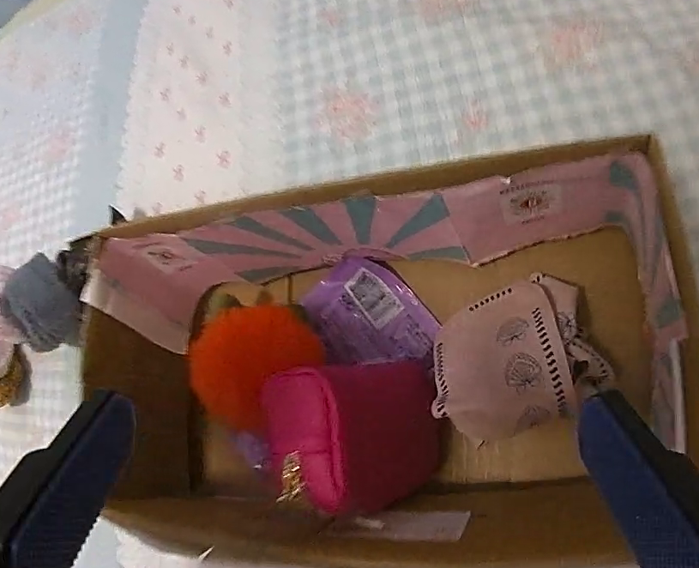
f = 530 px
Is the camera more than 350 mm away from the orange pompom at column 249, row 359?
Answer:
no
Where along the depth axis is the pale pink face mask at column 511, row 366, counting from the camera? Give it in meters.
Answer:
0.225 m
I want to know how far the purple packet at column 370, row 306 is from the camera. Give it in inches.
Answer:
11.7 in
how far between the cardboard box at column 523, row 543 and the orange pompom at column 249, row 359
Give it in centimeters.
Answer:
15.4 cm
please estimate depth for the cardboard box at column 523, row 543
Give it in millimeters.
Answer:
173 mm
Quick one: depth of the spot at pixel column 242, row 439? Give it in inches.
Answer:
12.1 in
